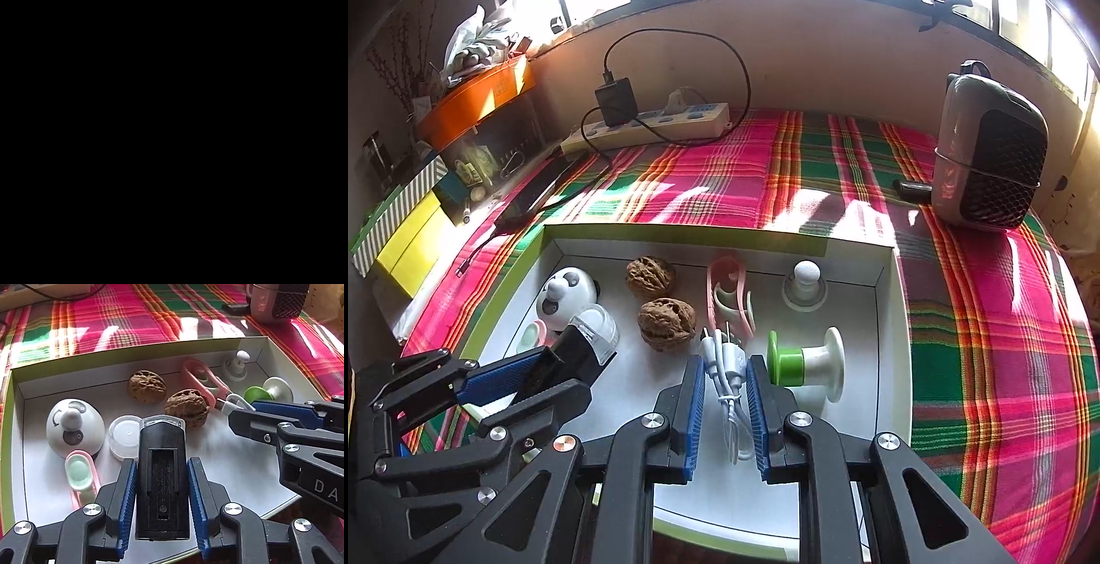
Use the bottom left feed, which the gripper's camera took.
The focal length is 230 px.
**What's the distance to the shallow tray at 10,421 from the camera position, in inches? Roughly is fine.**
5

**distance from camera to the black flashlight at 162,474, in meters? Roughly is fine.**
0.11

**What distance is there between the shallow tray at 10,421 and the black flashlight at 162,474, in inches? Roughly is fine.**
4

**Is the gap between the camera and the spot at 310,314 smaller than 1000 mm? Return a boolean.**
true

